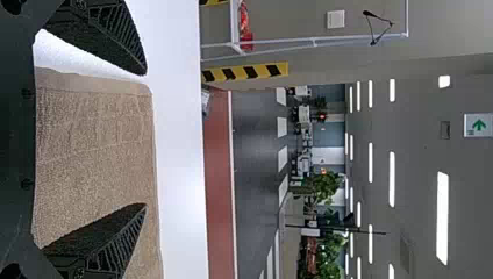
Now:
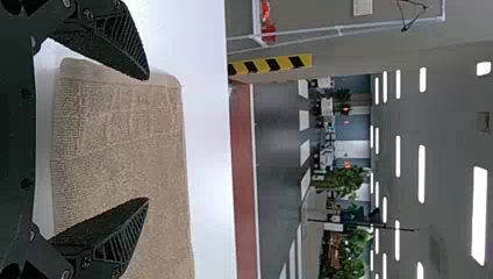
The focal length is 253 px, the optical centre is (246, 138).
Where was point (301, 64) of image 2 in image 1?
[278, 72]
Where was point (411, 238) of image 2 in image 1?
[383, 241]
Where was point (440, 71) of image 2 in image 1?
[407, 83]
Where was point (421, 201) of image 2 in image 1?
[392, 206]
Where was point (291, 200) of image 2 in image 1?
[268, 206]
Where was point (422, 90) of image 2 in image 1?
[392, 100]
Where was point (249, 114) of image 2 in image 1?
[227, 120]
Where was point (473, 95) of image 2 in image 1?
[436, 106]
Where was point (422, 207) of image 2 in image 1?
[393, 211]
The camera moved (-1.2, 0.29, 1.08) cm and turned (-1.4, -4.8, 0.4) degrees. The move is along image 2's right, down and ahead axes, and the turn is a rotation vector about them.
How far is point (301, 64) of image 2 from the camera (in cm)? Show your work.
Same point in image 1: (278, 72)
Lens distortion: small
Corrected for the turn = (278, 72) rotated by (1.4, 4.8, -0.4) degrees = (300, 64)
Shift in x = 300 - 301 = -1 px, too small to triangulate
Depth by eye ≈ 197.2 cm
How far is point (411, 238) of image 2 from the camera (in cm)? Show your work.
Same point in image 1: (383, 241)
Lens distortion: small
Corrected for the turn = (383, 241) rotated by (1.4, 4.8, -0.4) degrees = (411, 238)
Shift in x = 411 - 411 = 0 px, too small to triangulate
Depth by eye ≈ 655.5 cm
